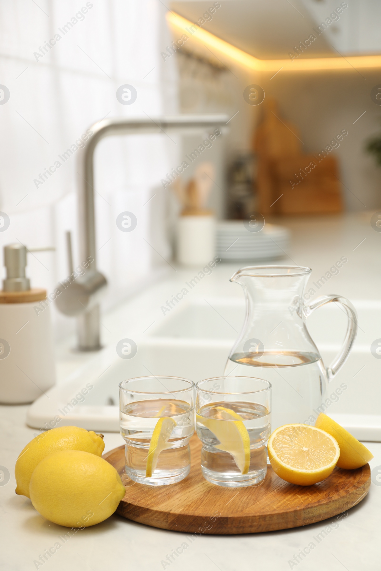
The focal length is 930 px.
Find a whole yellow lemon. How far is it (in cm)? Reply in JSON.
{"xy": [76, 489], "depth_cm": 84.9}
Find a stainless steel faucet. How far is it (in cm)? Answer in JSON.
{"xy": [92, 279], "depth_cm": 138.2}
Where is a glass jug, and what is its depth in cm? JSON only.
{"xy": [285, 341], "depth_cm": 101.7}
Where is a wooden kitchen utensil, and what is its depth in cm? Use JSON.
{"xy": [238, 503], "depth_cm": 88.1}
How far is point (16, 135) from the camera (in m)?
1.404
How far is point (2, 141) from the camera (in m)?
1.365
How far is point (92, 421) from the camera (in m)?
1.128
